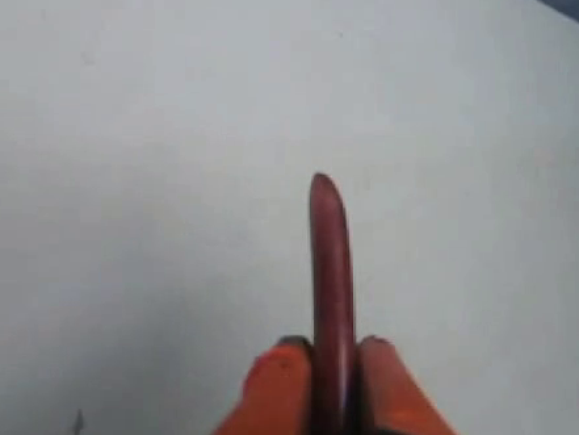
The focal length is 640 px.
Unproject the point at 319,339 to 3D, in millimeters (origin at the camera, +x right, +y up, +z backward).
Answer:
(5, -21, -110)

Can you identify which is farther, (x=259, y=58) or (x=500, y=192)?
(x=500, y=192)

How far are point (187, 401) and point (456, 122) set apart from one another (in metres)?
0.304

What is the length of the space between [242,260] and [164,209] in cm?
4.0

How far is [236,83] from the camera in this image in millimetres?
278

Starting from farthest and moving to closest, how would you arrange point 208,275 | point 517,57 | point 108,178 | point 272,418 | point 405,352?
point 517,57, point 405,352, point 208,275, point 108,178, point 272,418

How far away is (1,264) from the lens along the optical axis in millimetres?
185

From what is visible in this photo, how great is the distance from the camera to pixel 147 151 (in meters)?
0.233

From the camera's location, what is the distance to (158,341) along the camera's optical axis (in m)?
0.218

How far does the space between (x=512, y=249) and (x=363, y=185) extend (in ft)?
0.640

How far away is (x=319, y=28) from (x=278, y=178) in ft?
0.329

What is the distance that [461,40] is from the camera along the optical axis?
1.621ft

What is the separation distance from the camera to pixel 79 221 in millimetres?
206

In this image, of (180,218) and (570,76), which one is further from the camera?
(570,76)

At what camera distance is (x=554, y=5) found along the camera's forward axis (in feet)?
3.192

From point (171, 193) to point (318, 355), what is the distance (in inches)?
5.62

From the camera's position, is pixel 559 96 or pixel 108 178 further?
pixel 559 96

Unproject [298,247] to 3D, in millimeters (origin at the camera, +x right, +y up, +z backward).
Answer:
(4, -13, -285)

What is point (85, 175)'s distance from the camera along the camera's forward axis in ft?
0.696

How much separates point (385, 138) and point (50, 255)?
22.0 centimetres

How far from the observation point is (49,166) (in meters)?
0.203

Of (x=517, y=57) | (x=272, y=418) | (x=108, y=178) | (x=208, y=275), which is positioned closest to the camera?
(x=272, y=418)

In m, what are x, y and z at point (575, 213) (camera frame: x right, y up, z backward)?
(0.281, 0.004, -0.622)
